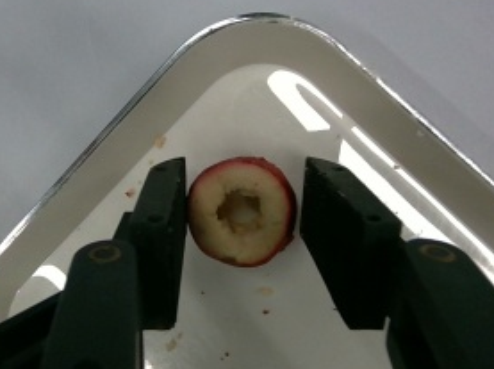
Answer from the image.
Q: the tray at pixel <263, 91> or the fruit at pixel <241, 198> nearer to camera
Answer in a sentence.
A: Of the tray at pixel <263, 91> and the fruit at pixel <241, 198>, the camera is closer to the fruit.
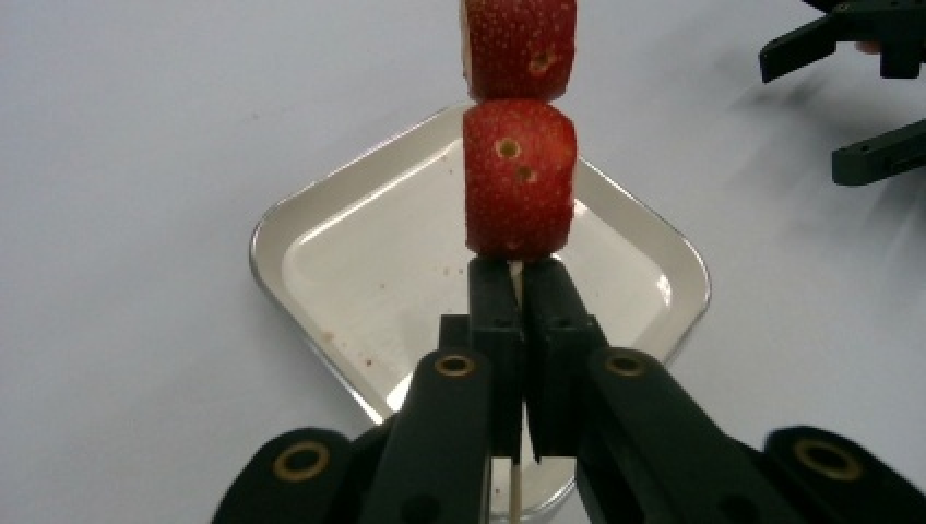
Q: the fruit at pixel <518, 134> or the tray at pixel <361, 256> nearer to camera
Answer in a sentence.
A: Of the fruit at pixel <518, 134> and the tray at pixel <361, 256>, the camera is closer to the fruit.
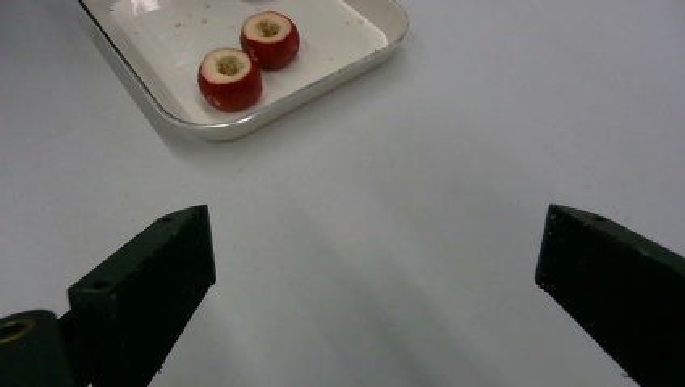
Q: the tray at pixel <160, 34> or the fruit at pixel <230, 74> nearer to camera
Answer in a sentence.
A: Of the tray at pixel <160, 34> and the fruit at pixel <230, 74>, the camera is closer to the fruit.
